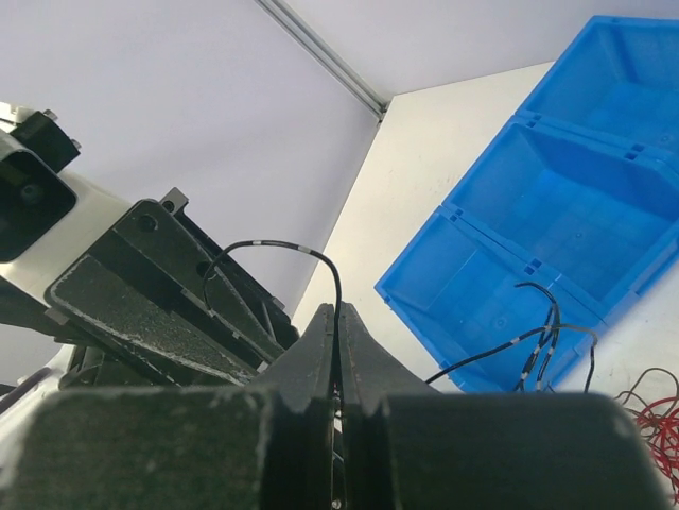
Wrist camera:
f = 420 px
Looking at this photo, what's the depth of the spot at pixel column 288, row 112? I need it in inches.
approximately 35.4 in

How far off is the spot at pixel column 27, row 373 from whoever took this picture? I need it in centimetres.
approximately 68.9 cm

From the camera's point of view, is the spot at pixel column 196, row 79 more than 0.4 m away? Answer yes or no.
yes

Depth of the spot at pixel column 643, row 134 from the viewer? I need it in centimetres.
approximately 52.7 cm

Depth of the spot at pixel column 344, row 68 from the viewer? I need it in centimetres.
approximately 94.0 cm

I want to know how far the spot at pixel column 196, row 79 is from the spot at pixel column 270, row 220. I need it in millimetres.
approximately 311 mm

